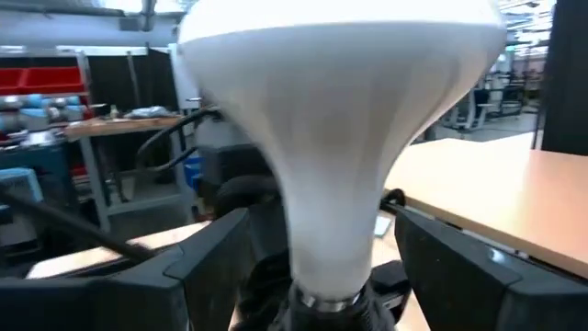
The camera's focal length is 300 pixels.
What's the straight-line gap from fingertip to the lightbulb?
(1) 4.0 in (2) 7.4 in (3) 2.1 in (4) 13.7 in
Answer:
3
